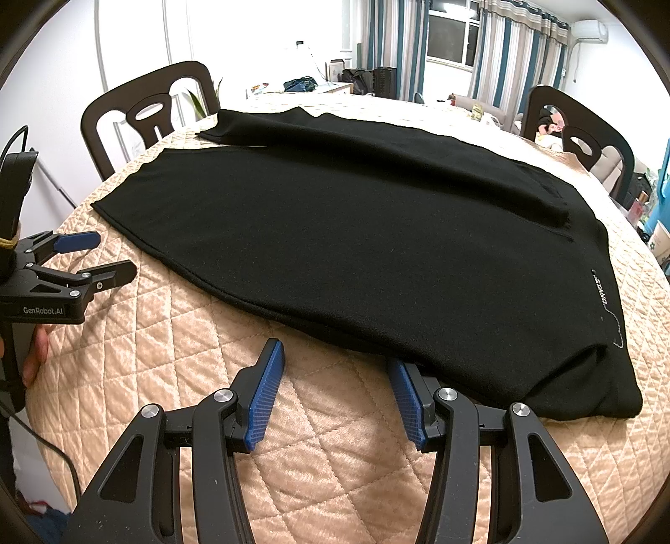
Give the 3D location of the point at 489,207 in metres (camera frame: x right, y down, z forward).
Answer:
(0.143, -0.067, 0.198)

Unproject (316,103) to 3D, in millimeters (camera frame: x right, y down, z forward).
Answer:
(-35, -368, 446)

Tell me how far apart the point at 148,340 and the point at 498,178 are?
0.346m

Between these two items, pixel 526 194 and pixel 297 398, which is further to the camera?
pixel 526 194

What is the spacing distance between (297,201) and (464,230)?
0.133 metres

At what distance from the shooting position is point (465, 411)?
6.8 centimetres

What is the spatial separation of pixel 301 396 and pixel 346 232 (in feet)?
0.356

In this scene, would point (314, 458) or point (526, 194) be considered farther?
point (526, 194)

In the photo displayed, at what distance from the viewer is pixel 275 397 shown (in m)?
0.101

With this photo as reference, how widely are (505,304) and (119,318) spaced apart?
0.832 feet

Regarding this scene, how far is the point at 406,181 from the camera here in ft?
0.723

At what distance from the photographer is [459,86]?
2.749 meters

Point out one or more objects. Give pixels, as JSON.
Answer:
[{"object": "small white label", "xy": [600, 289]}]

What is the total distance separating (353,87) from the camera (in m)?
2.560

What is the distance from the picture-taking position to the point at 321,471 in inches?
3.45

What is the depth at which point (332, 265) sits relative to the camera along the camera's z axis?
0.153 meters

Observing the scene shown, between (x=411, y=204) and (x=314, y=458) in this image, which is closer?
(x=314, y=458)

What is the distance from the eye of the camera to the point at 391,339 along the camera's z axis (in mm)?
112
